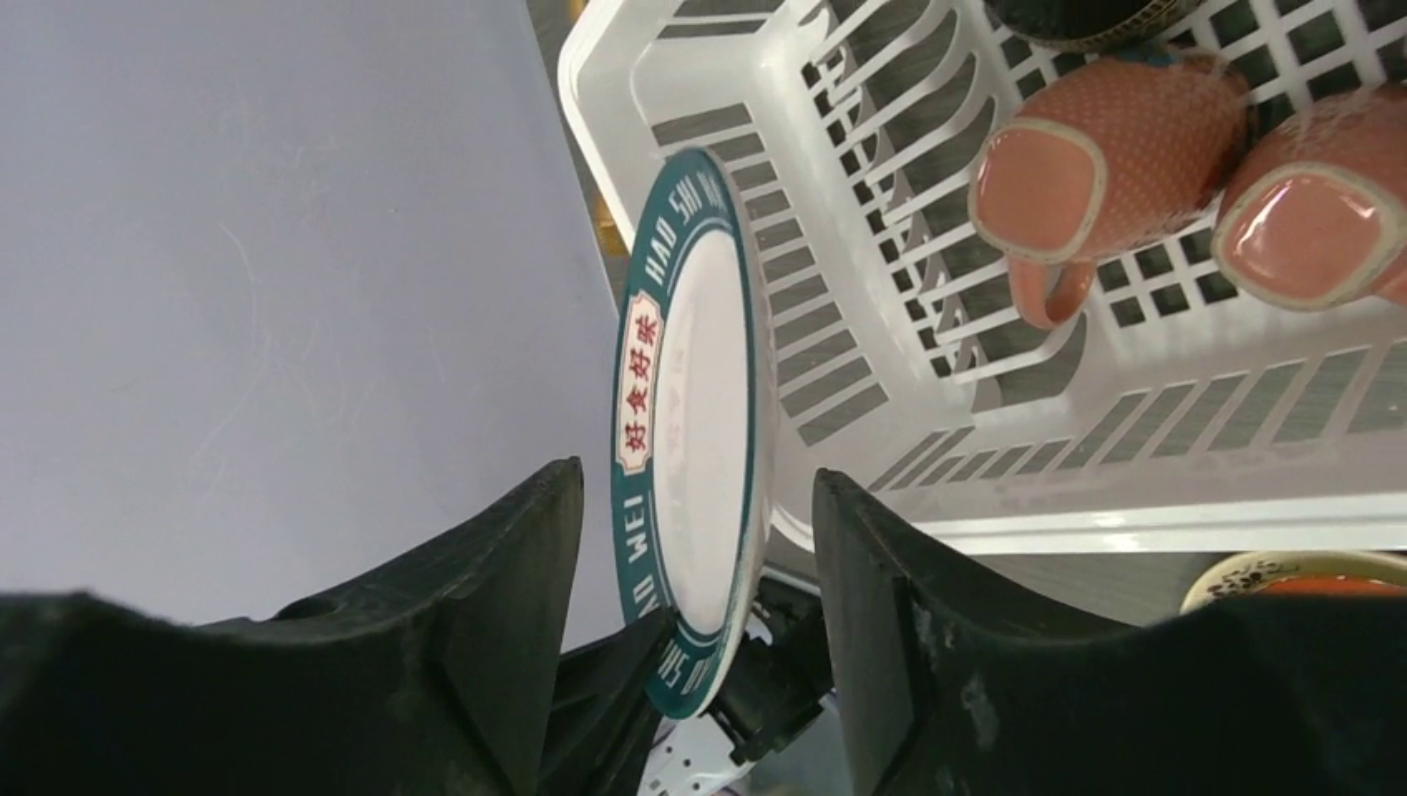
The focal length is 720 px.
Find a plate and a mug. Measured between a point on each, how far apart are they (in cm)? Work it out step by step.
Plate: pixel (696, 368), depth ≈ 26.4 cm
Mug: pixel (1105, 165), depth ≈ 24.0 cm
Gap across the image ≈ 15.4 cm
Depth gap = 26.4 - 24.0 = 2.4 cm
Distance = sqrt(gap across the image^2 + depth gap^2) = sqrt(15.4^2 + 2.4^2) = 15.6 cm
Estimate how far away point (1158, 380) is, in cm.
34.6
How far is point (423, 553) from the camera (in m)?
0.096
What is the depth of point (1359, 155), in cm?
20.9
